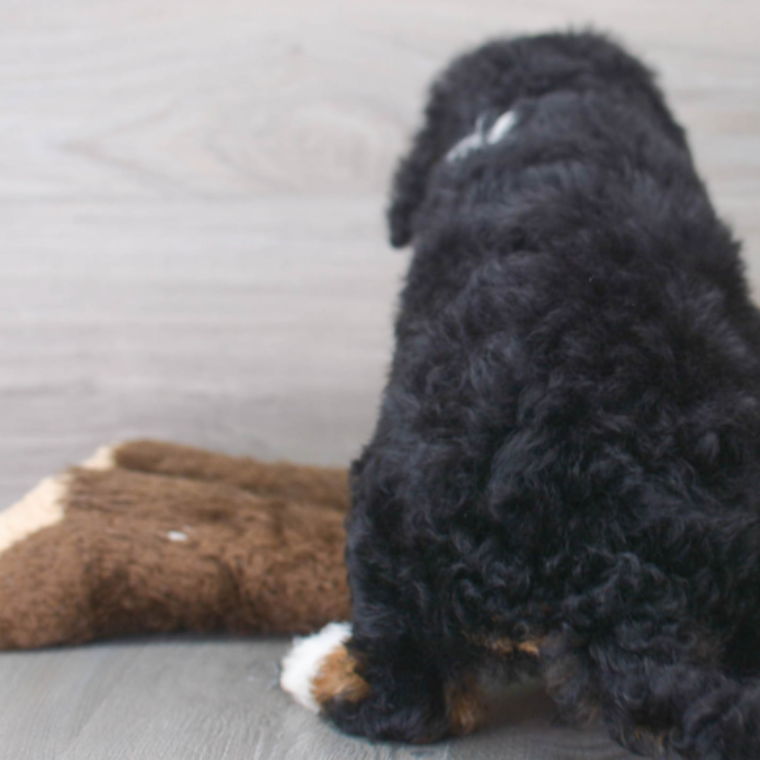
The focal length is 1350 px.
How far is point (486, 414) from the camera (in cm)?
49.1
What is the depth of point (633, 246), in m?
0.528
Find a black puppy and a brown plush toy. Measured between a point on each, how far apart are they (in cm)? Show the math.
Black puppy: pixel (579, 441), depth ≈ 48.4 cm
Brown plush toy: pixel (278, 535), depth ≈ 64.4 cm
Difference in the image plane ≈ 15.3 cm
Depth difference = 64.4 - 48.4 = 16.0 cm
Total distance = √(difference in the image plane² + depth difference²) = √(15.3² + 16.0²) = 22.1 cm
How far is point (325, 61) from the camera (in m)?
0.779
